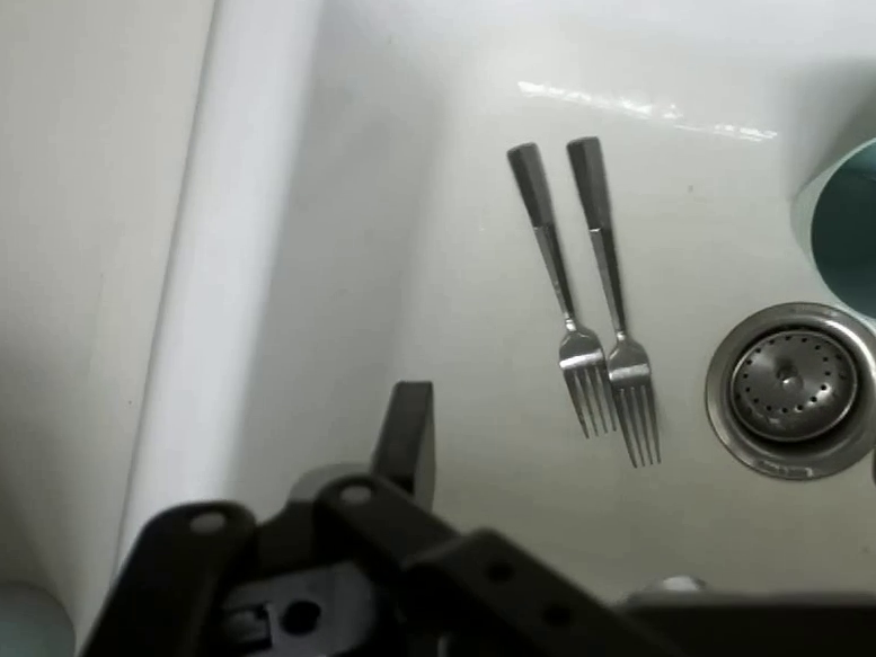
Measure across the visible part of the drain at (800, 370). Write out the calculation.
Real span ≈ 11.3 cm
Opposite edges: (772, 475), (819, 304)
Span in the image = √((819 − 772)² + (475 − 304)²) = 177 px
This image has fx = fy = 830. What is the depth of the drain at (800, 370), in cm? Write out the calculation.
Distance from the camera = focal length × real span ÷ span in the image = 830 × 11.3 ÷ 177 = 53.0 cm
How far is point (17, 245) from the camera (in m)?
0.374
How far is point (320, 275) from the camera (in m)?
0.410
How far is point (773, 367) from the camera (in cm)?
52.9
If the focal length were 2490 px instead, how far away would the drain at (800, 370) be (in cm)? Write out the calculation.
Distance from the camera = focal length × real span ÷ span in the image = 2490 × 11.3 ÷ 177 = 159.0 cm
